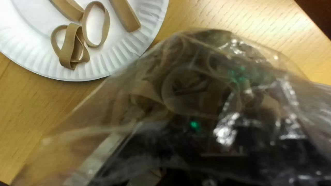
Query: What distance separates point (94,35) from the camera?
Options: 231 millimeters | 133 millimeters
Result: 231 millimeters
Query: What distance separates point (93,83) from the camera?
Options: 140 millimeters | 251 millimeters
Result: 251 millimeters
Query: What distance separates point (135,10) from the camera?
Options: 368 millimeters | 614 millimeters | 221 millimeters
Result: 221 millimeters
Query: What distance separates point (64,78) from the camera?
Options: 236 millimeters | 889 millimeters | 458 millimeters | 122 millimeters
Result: 236 millimeters
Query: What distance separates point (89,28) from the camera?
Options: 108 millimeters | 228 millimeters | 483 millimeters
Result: 228 millimeters
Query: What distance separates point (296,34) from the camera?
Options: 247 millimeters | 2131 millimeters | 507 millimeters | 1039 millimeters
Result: 247 millimeters
